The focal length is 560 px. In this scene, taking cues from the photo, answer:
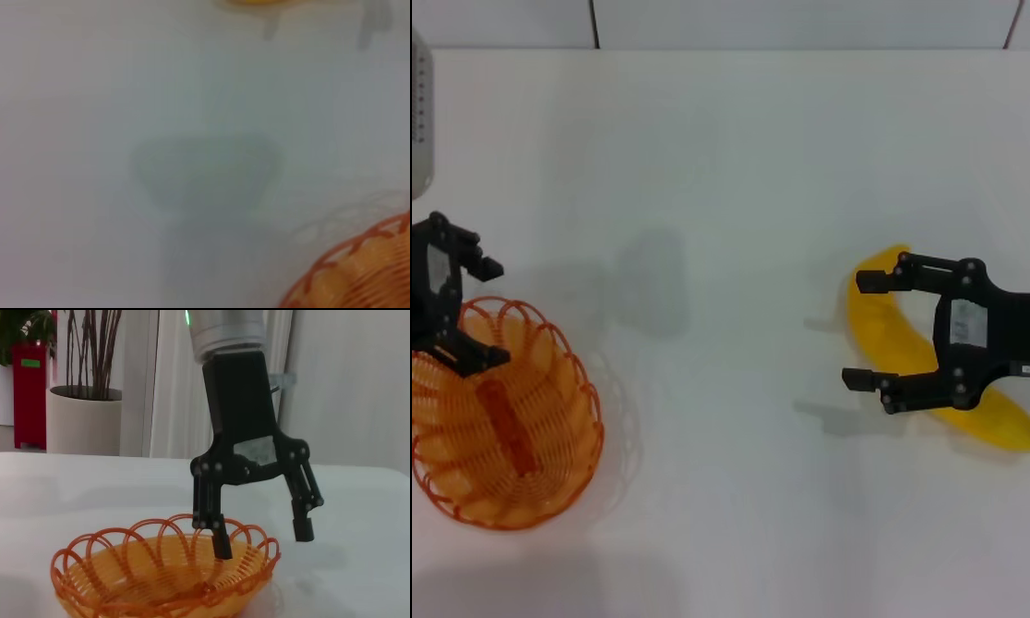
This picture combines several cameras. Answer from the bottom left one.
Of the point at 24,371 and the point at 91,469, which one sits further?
the point at 24,371

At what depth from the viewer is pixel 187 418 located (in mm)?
1704

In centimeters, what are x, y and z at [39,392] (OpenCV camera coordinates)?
(-78.3, -34.0, 275.2)

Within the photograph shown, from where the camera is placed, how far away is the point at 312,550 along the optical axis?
533mm

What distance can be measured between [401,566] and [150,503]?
27.3cm

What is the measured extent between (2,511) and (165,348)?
1.15m

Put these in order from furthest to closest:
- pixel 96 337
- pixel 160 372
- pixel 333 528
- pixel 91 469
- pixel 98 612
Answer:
pixel 96 337
pixel 160 372
pixel 91 469
pixel 333 528
pixel 98 612

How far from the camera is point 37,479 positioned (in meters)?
0.66

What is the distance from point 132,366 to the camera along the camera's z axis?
1839 mm

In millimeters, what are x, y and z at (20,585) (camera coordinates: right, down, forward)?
(-138, 92, 430)

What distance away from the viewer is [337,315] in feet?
4.22

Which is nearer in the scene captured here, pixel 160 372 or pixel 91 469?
pixel 91 469

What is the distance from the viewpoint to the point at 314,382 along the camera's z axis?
1.41 m

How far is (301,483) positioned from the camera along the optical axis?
418 mm

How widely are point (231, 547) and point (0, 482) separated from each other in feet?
1.09

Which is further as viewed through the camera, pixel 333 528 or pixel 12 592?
pixel 333 528

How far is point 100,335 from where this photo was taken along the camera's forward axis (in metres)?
2.18

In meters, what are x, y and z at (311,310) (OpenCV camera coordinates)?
(0.276, -0.399, 1.467)

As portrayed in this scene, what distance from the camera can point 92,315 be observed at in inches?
84.98

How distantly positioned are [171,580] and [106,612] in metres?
0.11

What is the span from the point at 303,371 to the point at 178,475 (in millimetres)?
868

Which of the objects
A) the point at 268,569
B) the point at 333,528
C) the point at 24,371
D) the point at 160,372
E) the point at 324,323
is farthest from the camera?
the point at 24,371

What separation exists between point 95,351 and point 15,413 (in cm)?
81.3
